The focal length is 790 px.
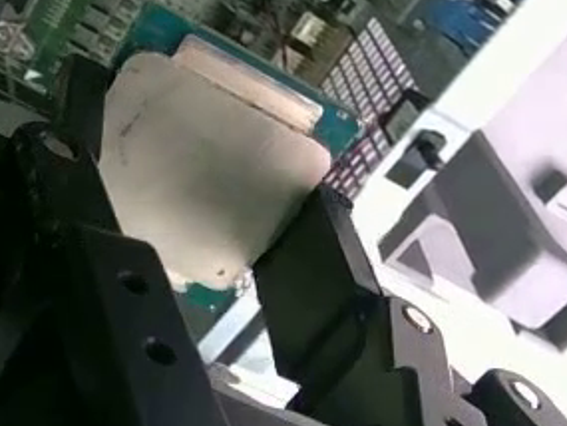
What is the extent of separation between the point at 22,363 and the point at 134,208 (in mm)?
62

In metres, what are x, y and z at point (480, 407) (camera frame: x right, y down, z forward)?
(0.028, 0.028, 0.121)

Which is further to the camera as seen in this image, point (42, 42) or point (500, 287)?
point (42, 42)

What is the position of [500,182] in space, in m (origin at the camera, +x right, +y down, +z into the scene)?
(0.087, -0.013, 0.344)

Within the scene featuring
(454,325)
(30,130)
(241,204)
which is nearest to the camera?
(30,130)

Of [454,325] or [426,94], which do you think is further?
[454,325]

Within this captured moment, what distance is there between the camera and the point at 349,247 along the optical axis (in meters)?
0.142

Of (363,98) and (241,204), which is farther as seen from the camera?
(363,98)

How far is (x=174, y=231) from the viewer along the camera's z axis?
153 millimetres

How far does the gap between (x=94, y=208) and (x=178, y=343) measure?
0.026 m

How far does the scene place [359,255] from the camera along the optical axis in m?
0.142

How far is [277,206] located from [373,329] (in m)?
0.037

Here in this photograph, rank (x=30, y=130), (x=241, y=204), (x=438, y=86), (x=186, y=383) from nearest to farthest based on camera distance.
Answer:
1. (x=186, y=383)
2. (x=30, y=130)
3. (x=241, y=204)
4. (x=438, y=86)

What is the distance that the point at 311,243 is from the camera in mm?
148

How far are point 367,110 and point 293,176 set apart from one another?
0.505ft

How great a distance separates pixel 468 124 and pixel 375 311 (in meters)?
0.121

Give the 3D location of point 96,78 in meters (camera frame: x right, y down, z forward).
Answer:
(-0.033, -0.024, 0.138)

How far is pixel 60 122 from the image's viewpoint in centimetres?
12.6

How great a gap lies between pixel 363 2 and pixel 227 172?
213 mm

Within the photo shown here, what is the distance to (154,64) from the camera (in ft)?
0.437

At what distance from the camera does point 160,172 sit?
145mm

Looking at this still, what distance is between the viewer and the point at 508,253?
0.308 meters

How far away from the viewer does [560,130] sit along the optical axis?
0.431 metres
